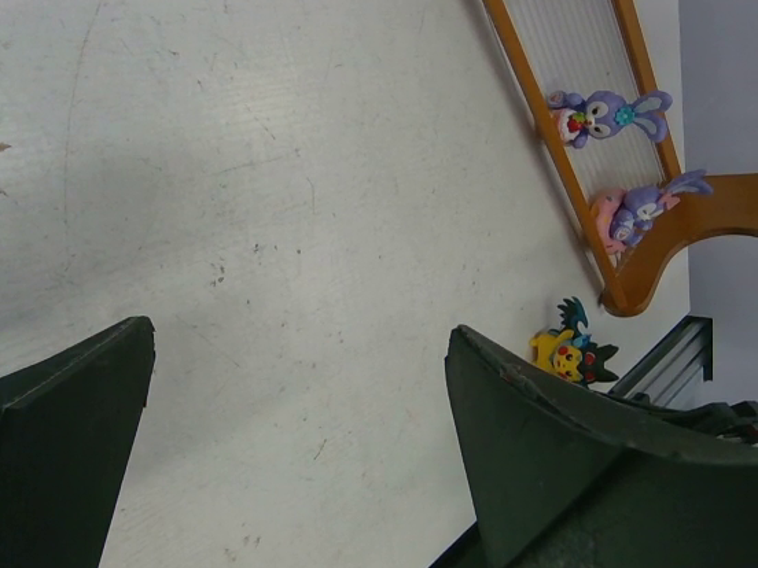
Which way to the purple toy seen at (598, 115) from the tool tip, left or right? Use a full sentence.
In the photo, the purple toy seen at (598, 115) is found to the right of the gripper.
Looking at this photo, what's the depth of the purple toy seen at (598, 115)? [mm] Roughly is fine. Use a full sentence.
From where the picture was taken, the purple toy seen at (598, 115) is about 413 millimeters away.
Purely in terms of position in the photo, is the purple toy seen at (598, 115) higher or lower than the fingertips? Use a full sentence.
In the photo, the purple toy seen at (598, 115) appears higher than the fingertips.
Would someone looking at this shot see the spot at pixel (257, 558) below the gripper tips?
Yes.
